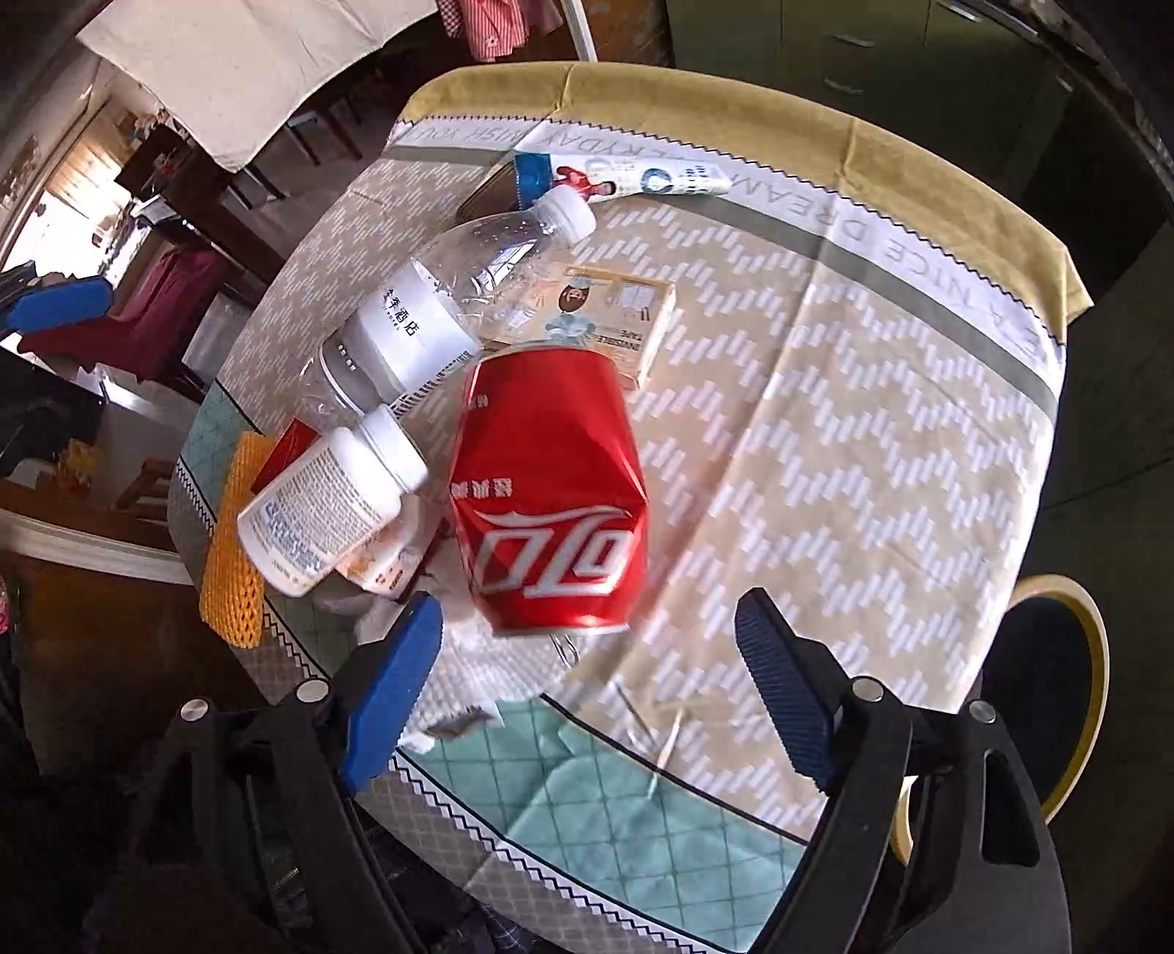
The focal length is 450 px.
The dented red cola can — how wide is it in reality? Answer: 2.8 inches
From where this photo was taken, how far away is the toothpaste tube at (596, 177)? Answer: 8.0 inches
What is the distance between the camera and the dented red cola can? Answer: 6.2 inches
What's the depth of the white pill bottle in this frame? Answer: 6.1 inches
